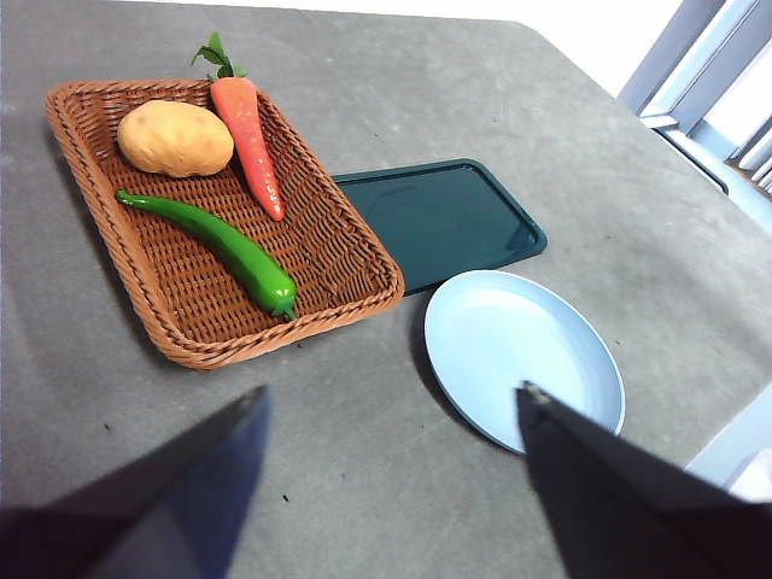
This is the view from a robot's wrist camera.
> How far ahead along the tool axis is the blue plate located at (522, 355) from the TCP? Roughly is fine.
Still 14 in.
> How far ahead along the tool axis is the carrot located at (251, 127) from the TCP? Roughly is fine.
Still 16 in.
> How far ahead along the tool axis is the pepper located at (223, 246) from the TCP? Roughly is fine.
Still 12 in.
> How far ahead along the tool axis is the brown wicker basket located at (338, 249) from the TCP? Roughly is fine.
Still 13 in.
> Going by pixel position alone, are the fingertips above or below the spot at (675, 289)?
In the camera image, the fingertips are below the spot at (675, 289).
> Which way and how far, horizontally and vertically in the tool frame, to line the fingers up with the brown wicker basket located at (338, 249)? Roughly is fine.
It's 2 in to the left and 2 in down.
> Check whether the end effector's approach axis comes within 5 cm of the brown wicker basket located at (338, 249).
no
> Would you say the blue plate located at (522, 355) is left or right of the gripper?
Right, no doubt.
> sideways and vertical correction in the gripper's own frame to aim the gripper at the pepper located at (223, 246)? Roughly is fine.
The alignment correction needed for the pepper located at (223, 246) in the gripper's own frame is 5 in to the left and 2 in down.
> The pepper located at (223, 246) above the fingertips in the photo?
Yes.
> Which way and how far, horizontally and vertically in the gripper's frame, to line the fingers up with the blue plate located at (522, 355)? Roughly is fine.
The sideways and vertical offset from the gripper's axis to the blue plate located at (522, 355) is 5 in to the right and 7 in down.
